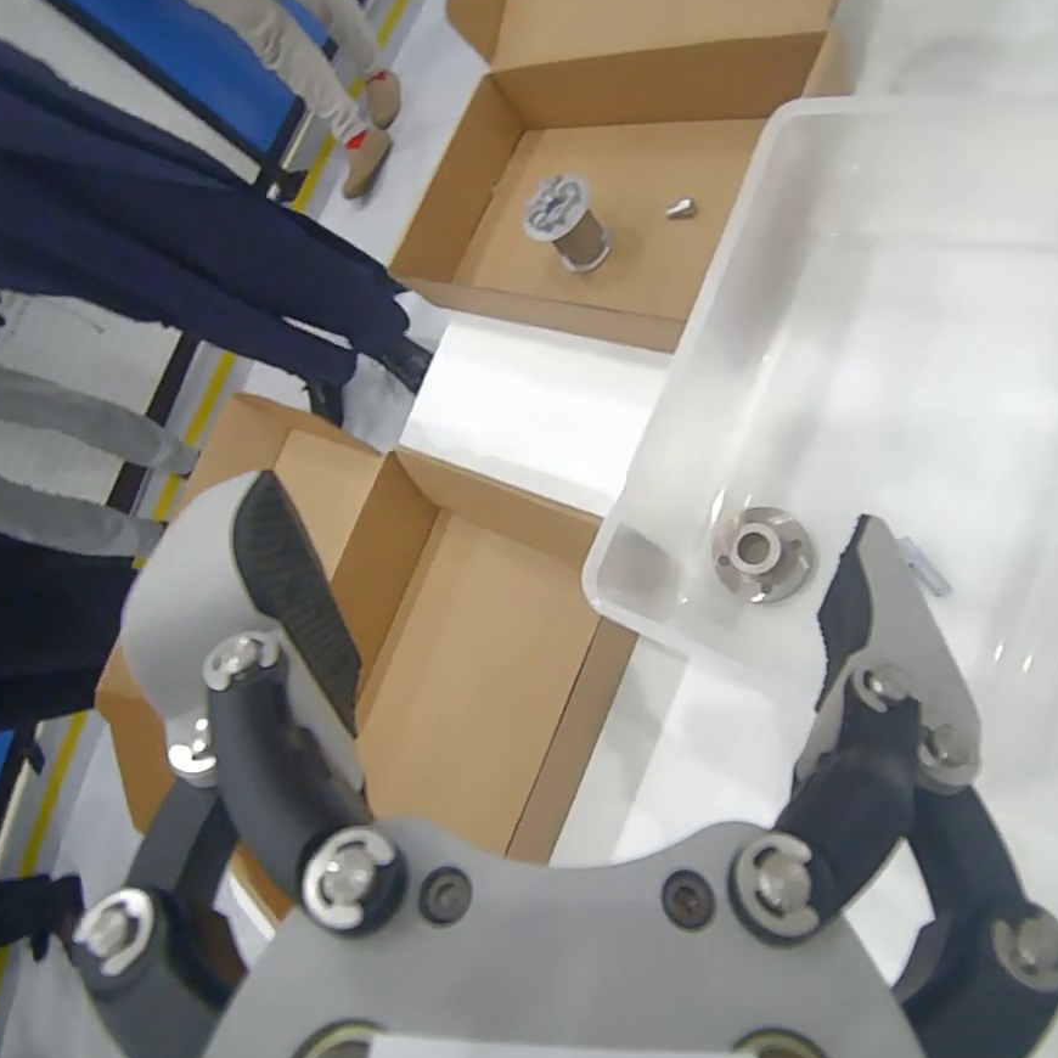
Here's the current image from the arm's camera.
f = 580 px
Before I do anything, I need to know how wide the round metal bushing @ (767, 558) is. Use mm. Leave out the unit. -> 55
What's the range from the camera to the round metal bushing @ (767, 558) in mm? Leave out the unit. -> 327
